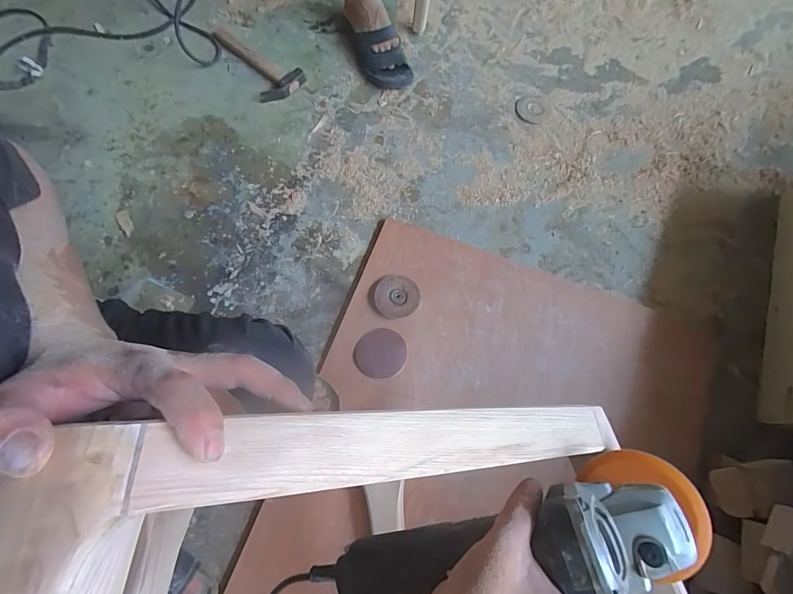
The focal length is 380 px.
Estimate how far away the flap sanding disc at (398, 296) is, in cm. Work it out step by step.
Edge pixels: (370, 298), (421, 298)
Actual size parallel to the image plane ~ 10.4 cm
Size in the image = 421 - 370 = 51 px
Depth = focal length * actual size / size in the image = 380 * 10.4 / 51 = 77.5 cm
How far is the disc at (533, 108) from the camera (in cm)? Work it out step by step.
Edge pixels: (514, 110), (552, 110)
Actual size parallel to the image plane ~ 9.5 cm
Size in the image = 552 - 514 = 38 px
Depth = focal length * actual size / size in the image = 380 * 9.5 / 38 = 95.0 cm
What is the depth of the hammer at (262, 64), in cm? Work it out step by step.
Edge pixels: (211, 33), (306, 81)
Actual size parallel to the image plane ~ 26.4 cm
Size in the image = sqrt((306 - 211)**2 + (81 - 33)**2) = 106 px
Depth = focal length * actual size / size in the image = 380 * 26.4 / 106 = 94.6 cm
